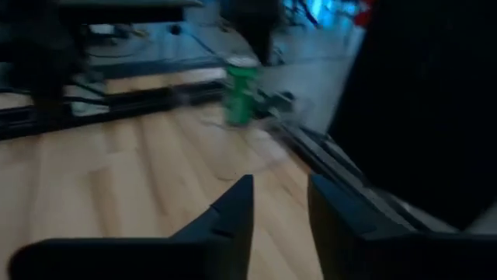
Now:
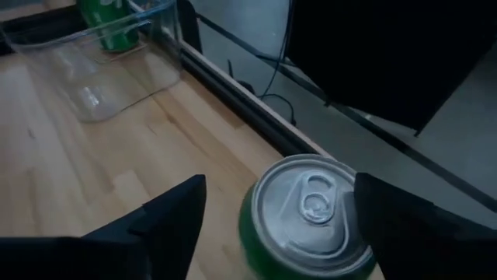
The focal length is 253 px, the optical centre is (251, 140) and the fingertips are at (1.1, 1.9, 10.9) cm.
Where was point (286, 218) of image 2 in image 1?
out of view
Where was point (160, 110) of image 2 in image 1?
[276, 180]
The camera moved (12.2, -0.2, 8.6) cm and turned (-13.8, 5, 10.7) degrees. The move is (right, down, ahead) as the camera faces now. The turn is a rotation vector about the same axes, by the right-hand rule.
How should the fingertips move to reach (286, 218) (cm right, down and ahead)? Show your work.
In image 1: out of view, so can't triangulate
Estimated depth: about 9.8 cm
Right of the camera = (x - centre x) * depth / focal length = (286 - 251) * 9.8 / 253 = 1.4 cm
Down from the camera = (y - centre y) * depth / focal length = (218 - 140) * 9.8 / 253 = 3.0 cm
Offset = (right, down, depth) - fingertips = (1.4, 3.0, 9.8) - (1.1, 1.9, 10.9) = (0.3, 1.1, -1.1) cm
Is that point where the fingertips would close? yes
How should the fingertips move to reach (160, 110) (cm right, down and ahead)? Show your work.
In image 1: (276, 180)
Lens distortion: small
With the camera's turn undone = (276, 180) rotated by (13.8, -5, -10.7) degrees = (255, 116)
Shift in x = 255 - 160 = 95 px
Pixels from centre = 255 - 251 = 4 px
Depth = (focal length * move right - pixels from centre * move ahead) / shift = (253 * 12.2 - 4 * 8.6) / 95 = (3086.6 - 34.4) / 95 = 3052.2 / 95 = 32.1 cm
Right of the camera = (x - centre x) * depth / focal length = (160 - 251) * 32.1 / 253 = -11.5 cm
Down from the camera = (y - centre y) * depth / focal length = (110 - 140) * 32.1 / 253 = -3.8 cm
Offset = (right, down, depth) - fingertips = (-11.5, -3.8, 32.1) - (1.1, 1.9, 10.9) = (-12.6, -5.7, 21.2) cm
Is that point where the fingertips would close? no
